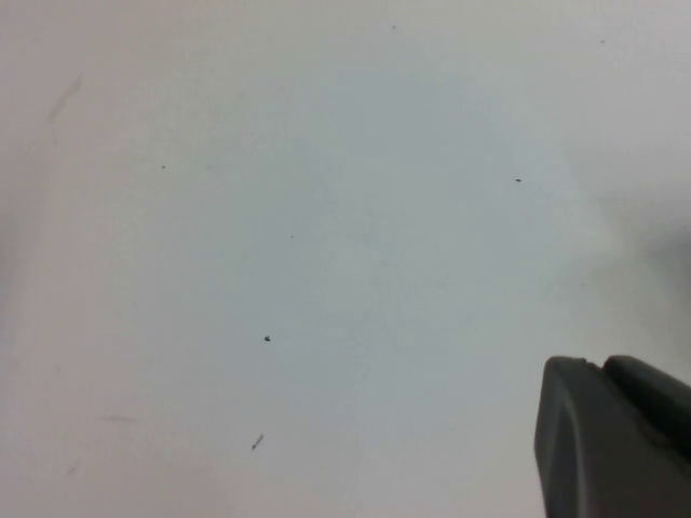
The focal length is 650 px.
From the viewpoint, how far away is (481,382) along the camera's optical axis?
0.922ft

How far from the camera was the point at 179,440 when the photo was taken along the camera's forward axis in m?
0.284

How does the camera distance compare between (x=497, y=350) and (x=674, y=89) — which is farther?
(x=674, y=89)

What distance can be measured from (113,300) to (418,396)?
16.6 centimetres

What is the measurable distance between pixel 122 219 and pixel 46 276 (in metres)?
0.051

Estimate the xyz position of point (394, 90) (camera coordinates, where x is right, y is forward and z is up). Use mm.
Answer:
(30, 429, 115)

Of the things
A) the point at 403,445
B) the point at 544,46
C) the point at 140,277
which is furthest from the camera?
the point at 544,46

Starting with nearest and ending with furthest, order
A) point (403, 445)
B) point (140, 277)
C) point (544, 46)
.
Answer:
1. point (403, 445)
2. point (140, 277)
3. point (544, 46)

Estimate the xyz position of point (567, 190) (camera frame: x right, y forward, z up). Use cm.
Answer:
(11.6, 34.9, 4.0)

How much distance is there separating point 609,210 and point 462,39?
0.603 feet

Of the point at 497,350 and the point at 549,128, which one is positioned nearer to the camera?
the point at 497,350

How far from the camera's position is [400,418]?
10.90 inches

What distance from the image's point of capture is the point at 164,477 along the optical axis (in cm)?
27.4

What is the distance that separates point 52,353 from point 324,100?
22.6 cm

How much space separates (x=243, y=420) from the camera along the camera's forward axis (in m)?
0.287

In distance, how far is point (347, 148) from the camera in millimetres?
398

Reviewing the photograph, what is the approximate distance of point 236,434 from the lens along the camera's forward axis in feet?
0.927

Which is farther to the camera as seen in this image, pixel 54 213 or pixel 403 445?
pixel 54 213

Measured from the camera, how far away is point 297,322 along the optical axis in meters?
0.317

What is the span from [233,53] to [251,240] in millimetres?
185

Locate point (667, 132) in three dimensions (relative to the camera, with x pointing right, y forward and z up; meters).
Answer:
(0.176, 0.365, 0.074)

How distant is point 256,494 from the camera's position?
0.868 feet

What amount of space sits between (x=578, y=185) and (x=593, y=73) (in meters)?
0.101
